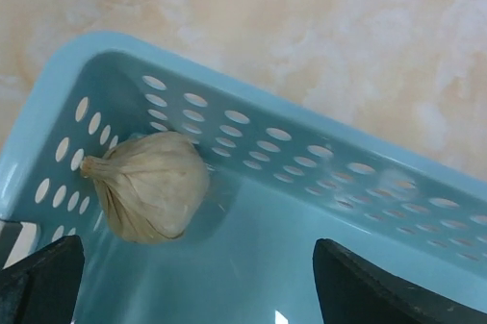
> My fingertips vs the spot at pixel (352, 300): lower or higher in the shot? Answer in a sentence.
In the shot, the fingertips appear higher than the spot at pixel (352, 300).
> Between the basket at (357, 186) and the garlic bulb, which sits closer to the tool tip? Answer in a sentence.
The jaws are nearer to one of the basket and the garlic bulb, namely the garlic bulb.
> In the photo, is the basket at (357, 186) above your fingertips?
Yes.
